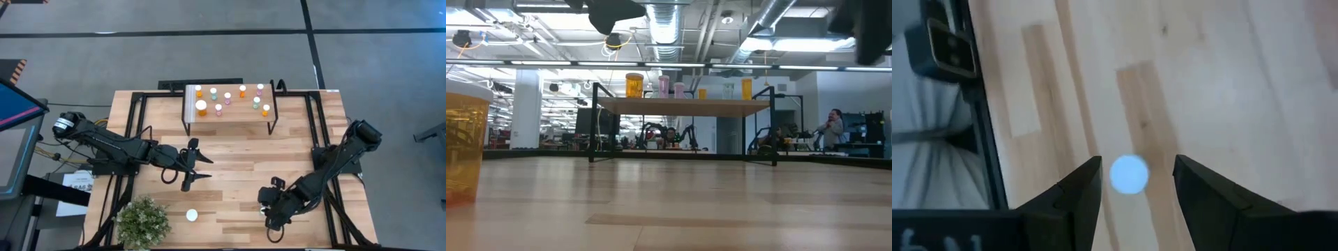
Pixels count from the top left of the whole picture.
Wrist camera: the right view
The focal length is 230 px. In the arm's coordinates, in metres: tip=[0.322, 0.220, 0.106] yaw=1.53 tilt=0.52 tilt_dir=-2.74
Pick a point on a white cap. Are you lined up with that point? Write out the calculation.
White cap: pixel (1129, 173)
Going straight down, the gripper lands at: (1156, 157)
Offset right in the picture ≈ -0.014 m
Offset up in the picture ≈ -0.010 m
Picture right, in the arm's axes = (cos(yaw), sin(yaw)) = (cos(1.53), sin(1.53)) = (0.041, 0.999)
Picture up, in the arm's axes = (-sin(yaw), cos(yaw)) = (-0.999, 0.041)
Move = offset right · picture right + offset up · picture up = -0.014 · (0.041, 0.999) + (-0.010) · (-0.999, 0.041) = (0.009, -0.014) m
Goal = tip + move = (0.322, 0.220) + (0.009, -0.014) = (0.331, 0.206) m
Length of the move = √(0.009² + (-0.014)²) = 0.017 m
Lined up (within 0.02 m)? 0.017 < 0.02, so yes
